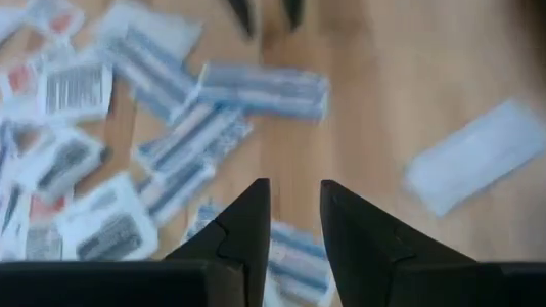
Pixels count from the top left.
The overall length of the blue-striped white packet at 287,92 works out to 9.0 centimeters.
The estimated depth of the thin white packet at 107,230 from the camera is 19.7 centimeters.
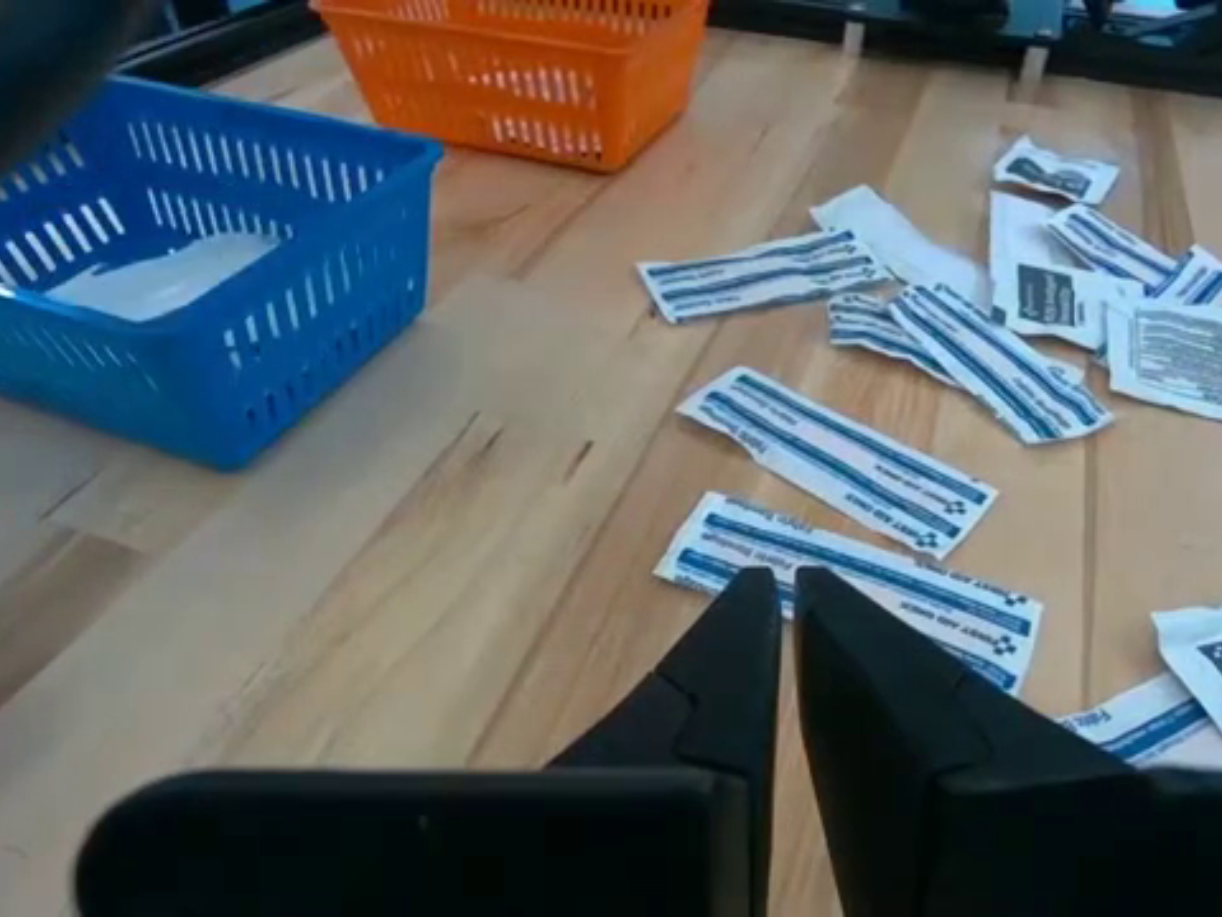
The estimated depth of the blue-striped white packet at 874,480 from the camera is 23.0 centimeters.
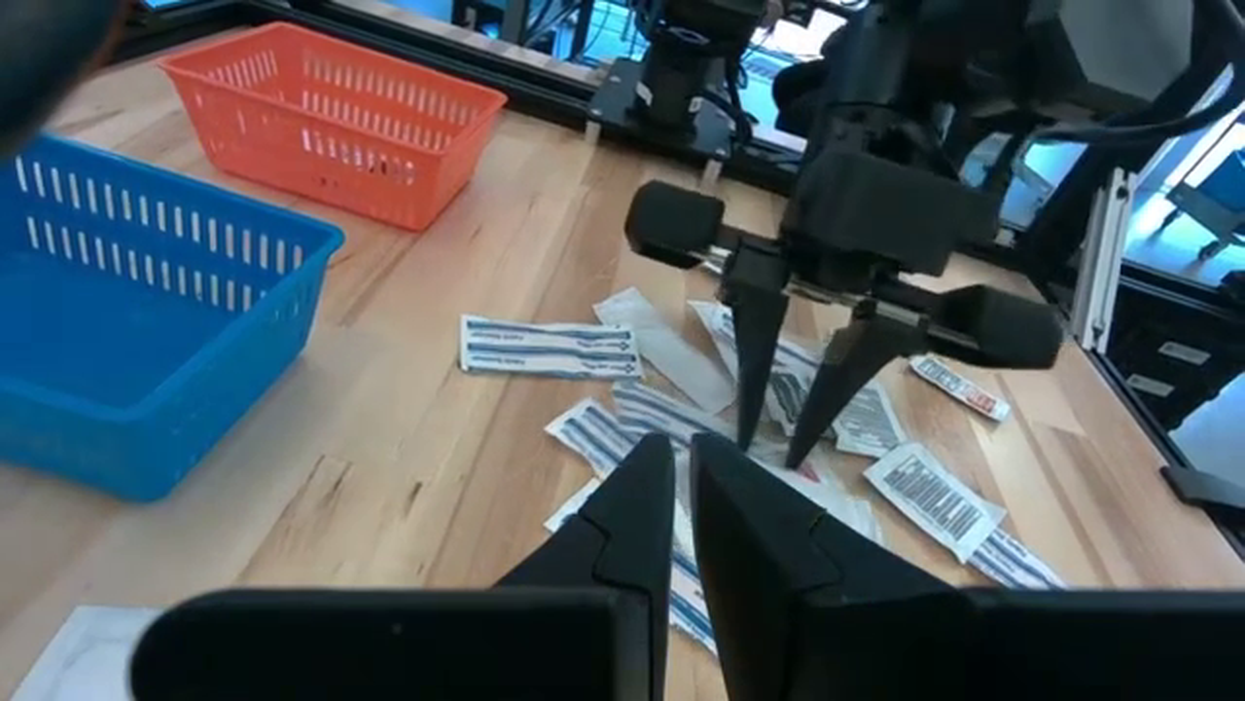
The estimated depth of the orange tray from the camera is 32.2 centimeters.
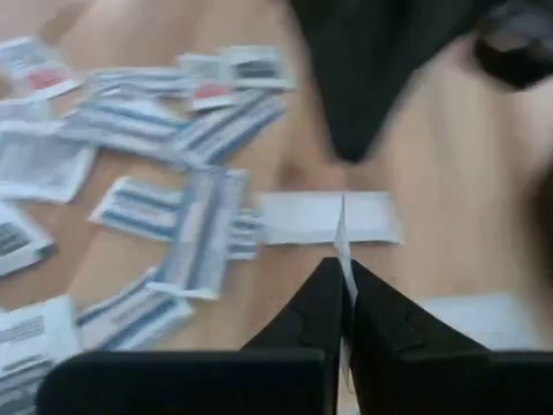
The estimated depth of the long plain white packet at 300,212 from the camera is 22.7 centimeters.
